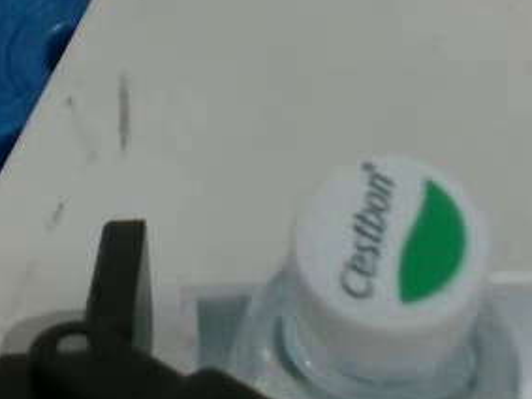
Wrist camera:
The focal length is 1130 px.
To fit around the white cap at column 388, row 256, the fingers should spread 31mm.
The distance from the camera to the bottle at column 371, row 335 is 172mm.
